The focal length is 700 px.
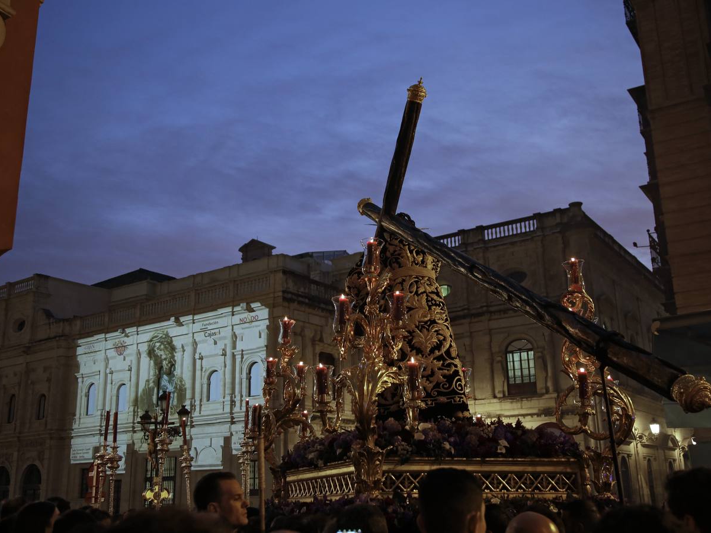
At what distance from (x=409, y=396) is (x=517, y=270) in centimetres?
2373

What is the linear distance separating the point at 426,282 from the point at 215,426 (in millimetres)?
22898

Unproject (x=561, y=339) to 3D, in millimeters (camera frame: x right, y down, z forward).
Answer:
(7737, 2743, 26276)

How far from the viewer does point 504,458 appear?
20.5 feet

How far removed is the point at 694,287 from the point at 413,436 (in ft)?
34.0

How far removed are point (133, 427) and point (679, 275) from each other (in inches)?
996

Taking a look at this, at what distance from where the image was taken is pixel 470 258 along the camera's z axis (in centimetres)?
736

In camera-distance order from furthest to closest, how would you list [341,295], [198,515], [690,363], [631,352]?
[690,363] → [341,295] → [631,352] → [198,515]

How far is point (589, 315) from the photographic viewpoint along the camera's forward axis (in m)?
6.64

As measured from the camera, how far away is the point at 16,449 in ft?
119

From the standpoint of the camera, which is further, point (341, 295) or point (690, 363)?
point (690, 363)

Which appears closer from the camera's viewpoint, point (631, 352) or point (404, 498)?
point (631, 352)

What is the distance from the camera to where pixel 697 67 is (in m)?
15.5

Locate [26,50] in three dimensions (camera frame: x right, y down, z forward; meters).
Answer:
(-2.83, -1.86, 5.93)

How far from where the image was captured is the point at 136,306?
3333cm

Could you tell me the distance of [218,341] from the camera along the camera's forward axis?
3018 cm

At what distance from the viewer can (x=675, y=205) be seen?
49.3ft

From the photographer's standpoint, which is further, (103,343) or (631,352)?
(103,343)

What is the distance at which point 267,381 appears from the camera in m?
8.12

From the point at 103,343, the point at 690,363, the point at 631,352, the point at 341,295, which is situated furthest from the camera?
the point at 103,343

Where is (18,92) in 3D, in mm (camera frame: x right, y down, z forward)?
(-2816, -1451, 5746)

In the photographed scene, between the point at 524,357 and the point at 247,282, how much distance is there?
1205 cm

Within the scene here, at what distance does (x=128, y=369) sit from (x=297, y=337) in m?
9.56
